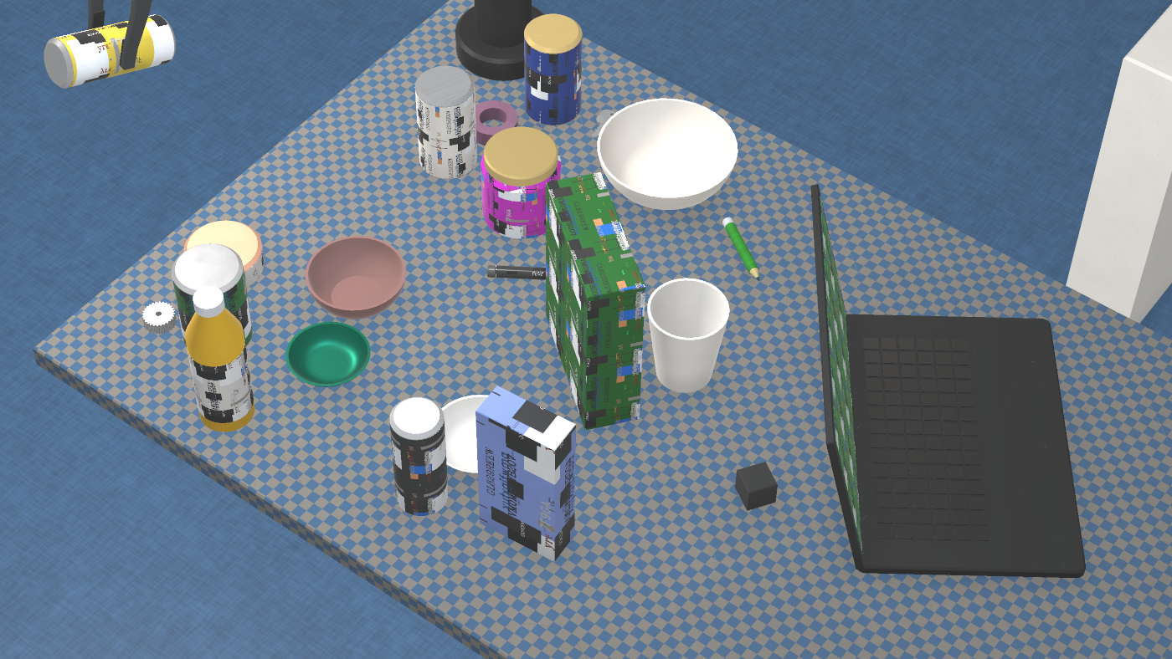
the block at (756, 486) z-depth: 2.34 m
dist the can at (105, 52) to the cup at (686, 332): 0.68 m
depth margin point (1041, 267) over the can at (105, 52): 1.43 m
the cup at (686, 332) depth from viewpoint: 2.48 m
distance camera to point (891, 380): 2.46 m
